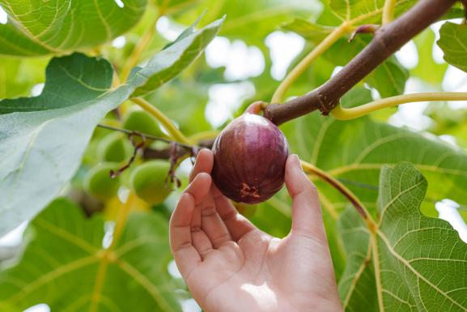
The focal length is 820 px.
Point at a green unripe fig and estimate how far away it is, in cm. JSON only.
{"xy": [151, 181], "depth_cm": 63.8}
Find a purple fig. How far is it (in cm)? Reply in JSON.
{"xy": [249, 159], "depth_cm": 49.4}
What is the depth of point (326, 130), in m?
0.726
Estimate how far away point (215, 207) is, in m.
0.588
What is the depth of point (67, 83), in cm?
55.5
